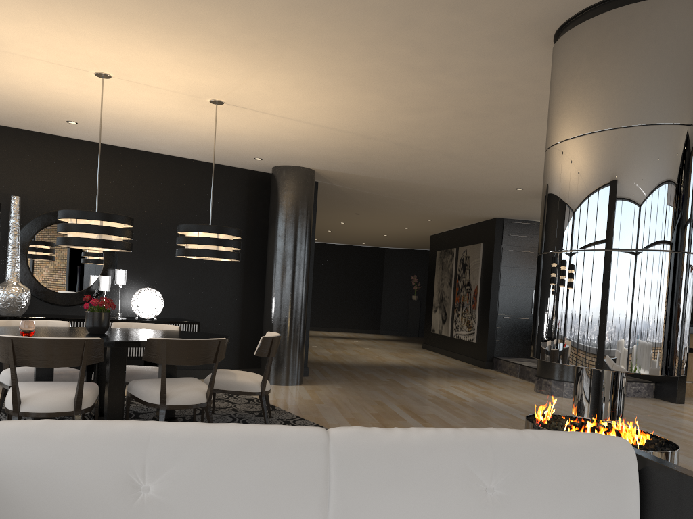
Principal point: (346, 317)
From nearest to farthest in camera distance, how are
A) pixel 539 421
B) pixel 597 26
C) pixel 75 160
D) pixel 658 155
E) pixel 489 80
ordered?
pixel 658 155 → pixel 597 26 → pixel 539 421 → pixel 489 80 → pixel 75 160

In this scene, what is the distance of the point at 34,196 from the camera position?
646 centimetres

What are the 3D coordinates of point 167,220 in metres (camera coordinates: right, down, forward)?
(-2.17, -1.17, 7.24)

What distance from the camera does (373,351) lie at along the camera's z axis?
1297cm

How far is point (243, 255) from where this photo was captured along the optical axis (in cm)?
779

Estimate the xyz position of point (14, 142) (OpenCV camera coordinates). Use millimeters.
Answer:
(-3516, -1843, 6327)

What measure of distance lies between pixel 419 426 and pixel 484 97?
9.53ft

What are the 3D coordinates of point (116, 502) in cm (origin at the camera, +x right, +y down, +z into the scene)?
(-59, 48, 154)

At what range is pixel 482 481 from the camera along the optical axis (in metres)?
1.74

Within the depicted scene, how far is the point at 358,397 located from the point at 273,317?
1.50 m

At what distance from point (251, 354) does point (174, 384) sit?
348 centimetres

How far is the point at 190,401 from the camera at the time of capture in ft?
14.2

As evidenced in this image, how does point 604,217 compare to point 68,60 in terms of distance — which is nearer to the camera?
point 604,217

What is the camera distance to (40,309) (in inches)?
258

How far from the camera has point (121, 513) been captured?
1539 millimetres

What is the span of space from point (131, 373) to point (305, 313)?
2950 mm

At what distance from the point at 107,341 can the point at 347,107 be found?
266 cm

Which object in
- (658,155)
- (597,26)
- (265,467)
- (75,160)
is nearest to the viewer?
(265,467)

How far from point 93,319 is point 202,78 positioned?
199 centimetres

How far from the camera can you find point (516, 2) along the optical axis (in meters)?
3.06

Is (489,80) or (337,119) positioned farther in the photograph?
(337,119)

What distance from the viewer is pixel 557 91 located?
10.8 ft

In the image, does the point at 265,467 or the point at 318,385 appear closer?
the point at 265,467
